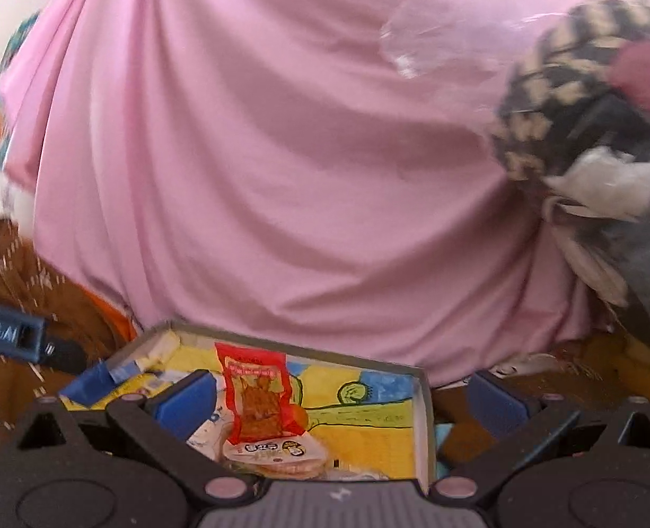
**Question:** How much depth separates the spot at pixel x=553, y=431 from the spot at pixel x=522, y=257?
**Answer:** Estimated 440 millimeters.

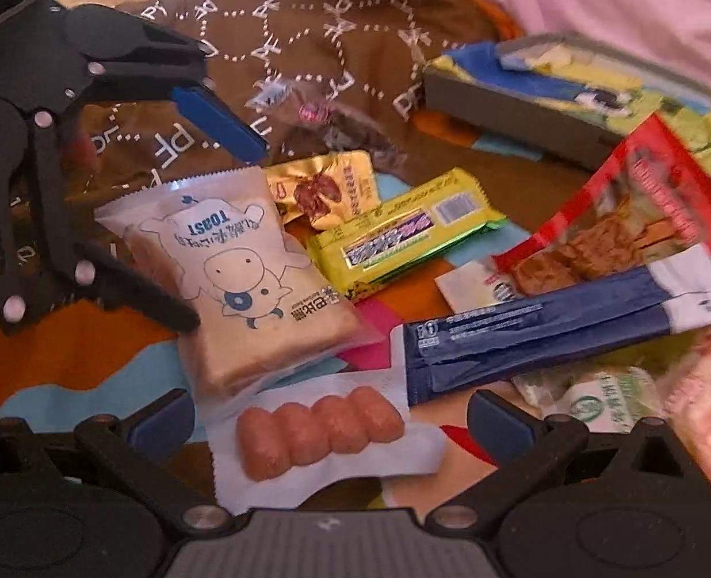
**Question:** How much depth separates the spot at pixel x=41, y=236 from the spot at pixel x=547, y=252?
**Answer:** Estimated 90 millimeters.

